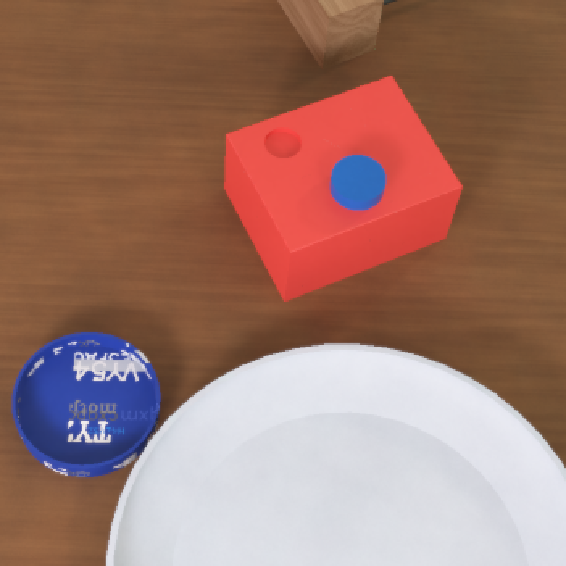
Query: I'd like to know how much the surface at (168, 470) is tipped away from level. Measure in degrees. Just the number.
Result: 31
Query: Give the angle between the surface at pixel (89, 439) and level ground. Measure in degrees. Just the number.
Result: 0
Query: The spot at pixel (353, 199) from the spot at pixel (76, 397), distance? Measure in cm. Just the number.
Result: 16
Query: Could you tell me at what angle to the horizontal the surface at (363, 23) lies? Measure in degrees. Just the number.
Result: 90
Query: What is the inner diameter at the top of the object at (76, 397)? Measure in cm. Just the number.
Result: 6
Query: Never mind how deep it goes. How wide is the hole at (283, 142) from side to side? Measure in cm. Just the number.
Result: 2
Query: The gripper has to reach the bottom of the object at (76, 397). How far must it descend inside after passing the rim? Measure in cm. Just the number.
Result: 1
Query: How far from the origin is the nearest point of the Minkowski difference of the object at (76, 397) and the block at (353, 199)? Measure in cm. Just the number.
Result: 8
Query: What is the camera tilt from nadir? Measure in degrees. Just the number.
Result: 29
